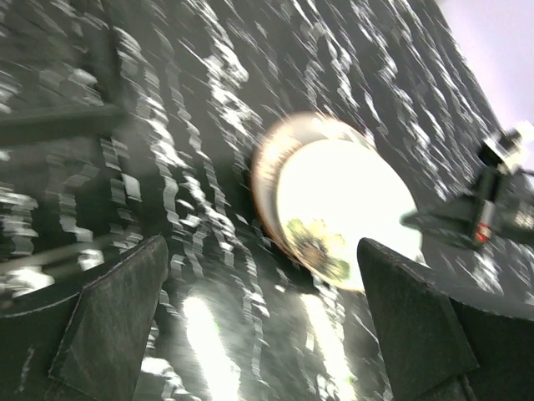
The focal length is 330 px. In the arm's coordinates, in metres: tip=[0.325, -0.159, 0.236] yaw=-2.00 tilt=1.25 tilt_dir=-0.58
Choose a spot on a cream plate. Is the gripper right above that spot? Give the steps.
Cream plate: at (340, 195)
Going straight down, the gripper lands at: (178, 288)
Gap right in the picture ≈ 0.190 m
Gap up in the picture ≈ 0.124 m
Picture right, in the arm's axes = (cos(yaw), sin(yaw)) = (cos(-2.00), sin(-2.00)) = (-0.416, -0.909)
Picture up, in the arm's axes = (-sin(yaw), cos(yaw)) = (0.909, -0.416)
Move = gap right × picture right + gap up × picture up = 0.190 × (-0.416, -0.909) + 0.124 × (0.909, -0.416) = (0.034, -0.224) m
New position = tip + move = (0.325, -0.159) + (0.034, -0.224) = (0.359, -0.383) m
Distance to move = √(0.034² + (-0.224)²) = 0.227 m
Lined up (within 0.02 m)? 0.227 ≥ 0.02, so no
